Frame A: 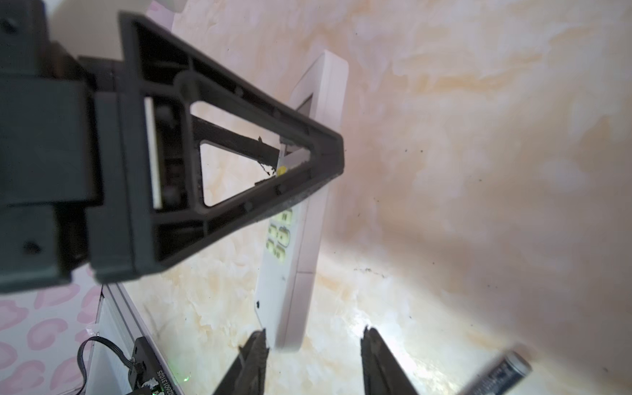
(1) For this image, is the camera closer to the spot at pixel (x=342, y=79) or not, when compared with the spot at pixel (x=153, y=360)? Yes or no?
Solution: Yes.
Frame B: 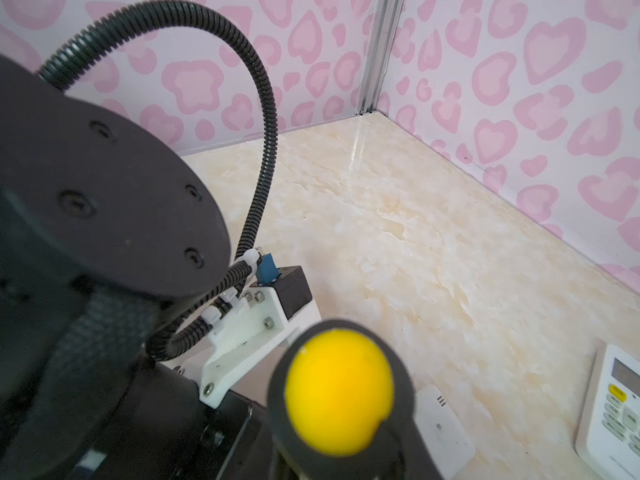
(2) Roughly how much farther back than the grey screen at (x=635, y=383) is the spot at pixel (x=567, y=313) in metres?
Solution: 0.064
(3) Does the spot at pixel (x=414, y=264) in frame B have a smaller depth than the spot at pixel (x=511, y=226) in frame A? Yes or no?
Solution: No.
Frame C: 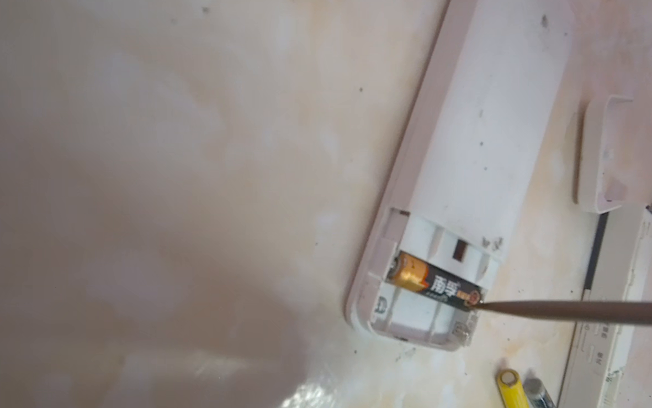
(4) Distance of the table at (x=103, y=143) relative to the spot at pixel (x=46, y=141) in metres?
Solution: 0.008
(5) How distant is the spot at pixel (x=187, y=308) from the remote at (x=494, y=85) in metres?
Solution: 0.103
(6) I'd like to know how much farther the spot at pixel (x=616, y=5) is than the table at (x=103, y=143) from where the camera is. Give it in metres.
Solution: 0.102
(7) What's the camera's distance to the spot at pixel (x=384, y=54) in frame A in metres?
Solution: 0.175
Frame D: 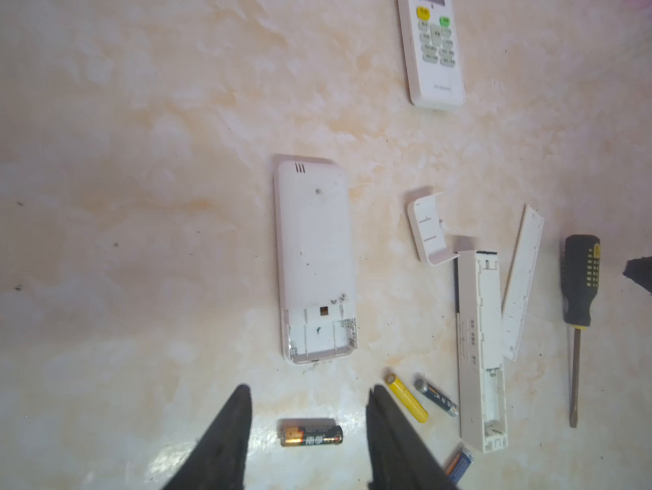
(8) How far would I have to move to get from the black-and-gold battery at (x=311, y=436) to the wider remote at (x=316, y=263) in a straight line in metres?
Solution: 0.106
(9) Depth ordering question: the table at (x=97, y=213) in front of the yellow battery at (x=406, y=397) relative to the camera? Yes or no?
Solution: Yes.
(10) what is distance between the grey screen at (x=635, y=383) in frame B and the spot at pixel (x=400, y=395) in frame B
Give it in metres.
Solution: 0.355
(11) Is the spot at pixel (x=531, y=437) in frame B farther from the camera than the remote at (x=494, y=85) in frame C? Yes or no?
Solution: Yes.
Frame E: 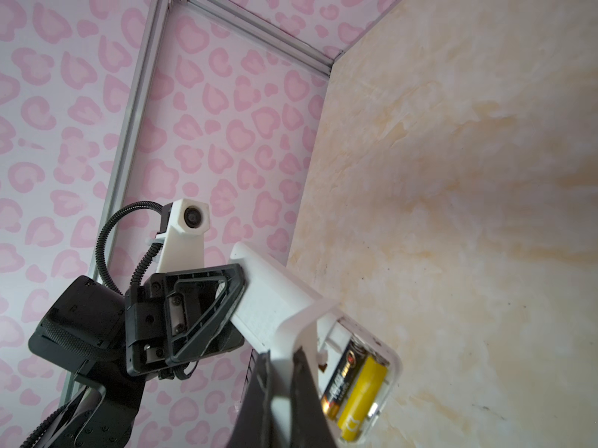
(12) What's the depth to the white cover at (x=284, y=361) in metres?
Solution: 0.078
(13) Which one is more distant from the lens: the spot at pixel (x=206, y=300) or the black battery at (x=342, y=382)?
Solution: spot at pixel (x=206, y=300)
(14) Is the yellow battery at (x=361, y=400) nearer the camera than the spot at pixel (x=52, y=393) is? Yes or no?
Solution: Yes.
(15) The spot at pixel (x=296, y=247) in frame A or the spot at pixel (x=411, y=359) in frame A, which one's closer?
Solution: spot at pixel (x=296, y=247) in frame A
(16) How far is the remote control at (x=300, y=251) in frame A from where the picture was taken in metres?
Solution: 0.102
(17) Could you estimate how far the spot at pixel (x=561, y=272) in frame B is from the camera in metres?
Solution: 0.349
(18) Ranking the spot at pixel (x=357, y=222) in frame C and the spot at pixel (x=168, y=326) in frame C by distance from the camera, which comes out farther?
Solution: spot at pixel (x=357, y=222) in frame C
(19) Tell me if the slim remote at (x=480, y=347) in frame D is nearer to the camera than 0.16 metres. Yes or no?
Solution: No.
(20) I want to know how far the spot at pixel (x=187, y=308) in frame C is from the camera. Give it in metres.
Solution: 0.088
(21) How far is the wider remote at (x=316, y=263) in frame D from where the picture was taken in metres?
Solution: 0.181
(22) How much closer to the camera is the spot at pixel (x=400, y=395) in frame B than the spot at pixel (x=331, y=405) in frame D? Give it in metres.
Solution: 0.135
